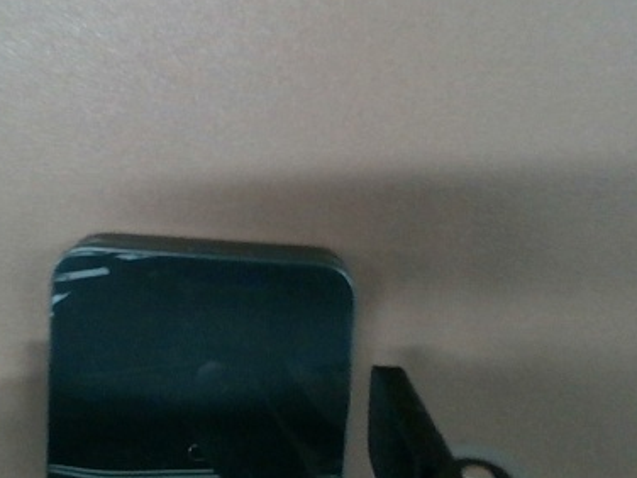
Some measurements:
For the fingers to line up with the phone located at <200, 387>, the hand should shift 0.5cm to the right.
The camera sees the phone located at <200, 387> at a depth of 15.8cm.
